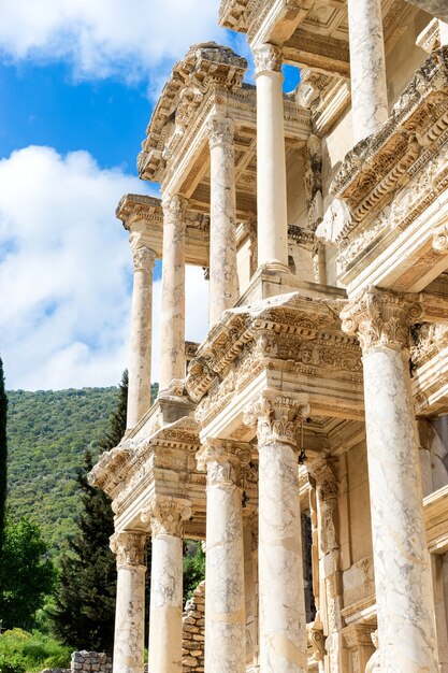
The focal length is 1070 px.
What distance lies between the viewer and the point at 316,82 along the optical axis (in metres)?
20.7

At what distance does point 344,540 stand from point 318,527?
0.90 m

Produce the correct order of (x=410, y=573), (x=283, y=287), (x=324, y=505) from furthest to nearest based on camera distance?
(x=324, y=505) → (x=283, y=287) → (x=410, y=573)

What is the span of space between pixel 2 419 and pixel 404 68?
2305 cm

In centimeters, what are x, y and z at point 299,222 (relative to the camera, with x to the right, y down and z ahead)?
(150, -228, 2142)

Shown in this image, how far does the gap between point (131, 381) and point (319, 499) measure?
557 centimetres

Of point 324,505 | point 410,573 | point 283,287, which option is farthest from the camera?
point 324,505

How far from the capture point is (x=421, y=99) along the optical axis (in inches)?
435

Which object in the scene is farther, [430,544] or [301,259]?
[301,259]

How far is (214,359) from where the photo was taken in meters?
16.7

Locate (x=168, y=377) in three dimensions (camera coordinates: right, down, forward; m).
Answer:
(-1.06, 0.79, 20.41)

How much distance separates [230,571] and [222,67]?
30.9ft

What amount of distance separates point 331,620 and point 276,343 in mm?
5525

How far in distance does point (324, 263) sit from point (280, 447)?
573 centimetres

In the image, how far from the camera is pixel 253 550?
71.3 ft

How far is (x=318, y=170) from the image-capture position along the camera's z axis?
20.7 metres

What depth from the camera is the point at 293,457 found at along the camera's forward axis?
15164mm

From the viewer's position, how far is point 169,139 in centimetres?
2242

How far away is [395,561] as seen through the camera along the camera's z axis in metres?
10.9

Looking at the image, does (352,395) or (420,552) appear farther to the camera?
(352,395)

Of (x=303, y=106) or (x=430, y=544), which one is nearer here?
(x=430, y=544)

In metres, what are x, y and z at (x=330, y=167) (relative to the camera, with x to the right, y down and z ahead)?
(2.02, -3.22, 20.42)

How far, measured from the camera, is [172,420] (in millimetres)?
19547
